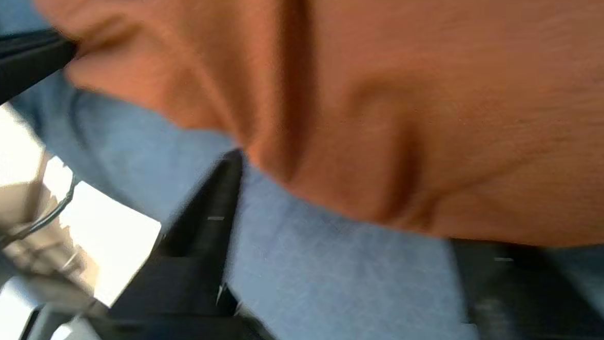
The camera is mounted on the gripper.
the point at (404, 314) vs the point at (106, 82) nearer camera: The point at (404, 314).
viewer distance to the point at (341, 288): 14.0 centimeters.
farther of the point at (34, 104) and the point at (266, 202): The point at (34, 104).
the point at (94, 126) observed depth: 21.1 centimeters.
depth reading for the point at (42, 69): 19.4 centimeters.
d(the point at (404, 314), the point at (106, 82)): 17.0 centimeters.
